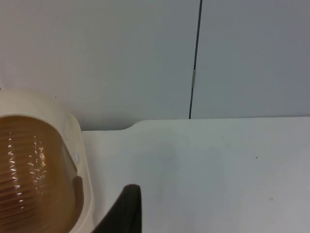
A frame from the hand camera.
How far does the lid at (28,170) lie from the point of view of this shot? 0.370 meters
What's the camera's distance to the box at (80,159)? 0.440 meters
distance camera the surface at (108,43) 0.538 meters
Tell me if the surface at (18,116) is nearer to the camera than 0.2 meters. no
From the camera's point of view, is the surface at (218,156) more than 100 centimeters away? no
